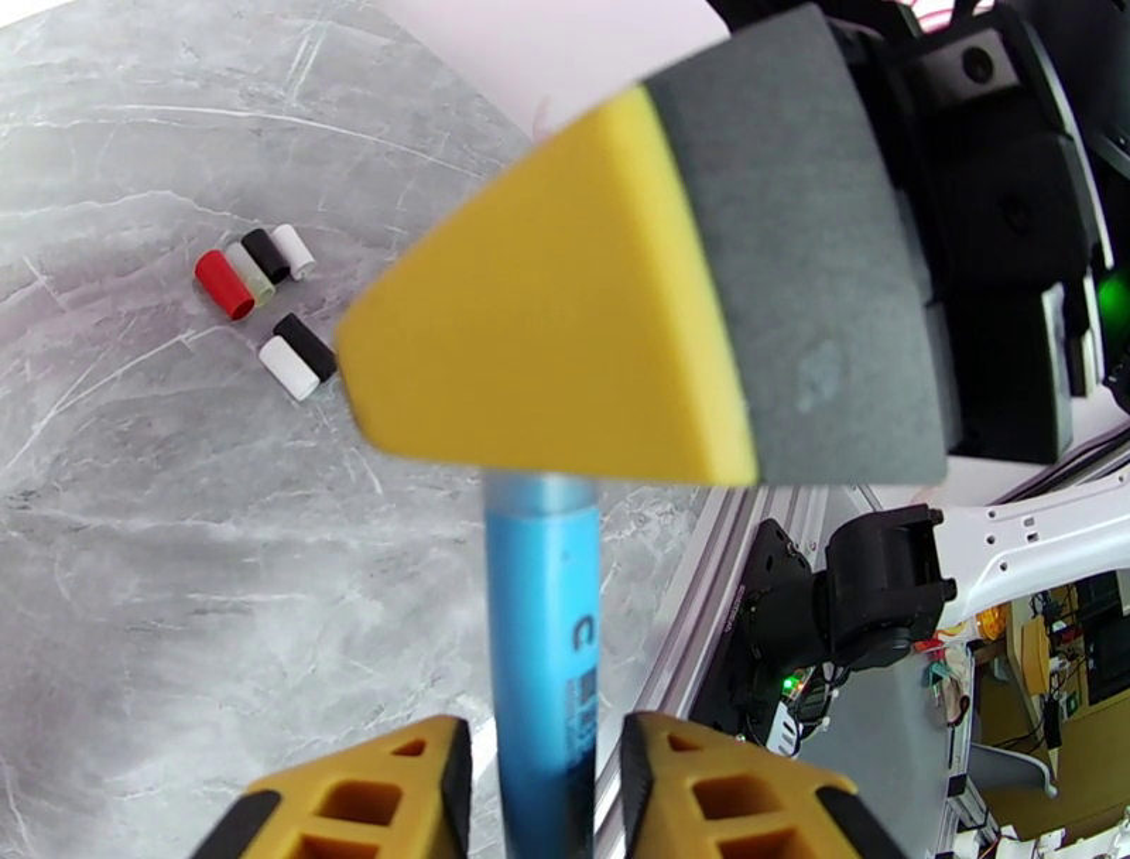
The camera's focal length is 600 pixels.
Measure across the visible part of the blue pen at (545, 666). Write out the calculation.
True size ≈ 1.5 cm
Endpoints: (490, 666), (598, 666)
Size in the image = 598 - 490 = 108 px
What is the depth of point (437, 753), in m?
0.07
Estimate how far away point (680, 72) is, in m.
0.04
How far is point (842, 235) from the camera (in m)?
0.05
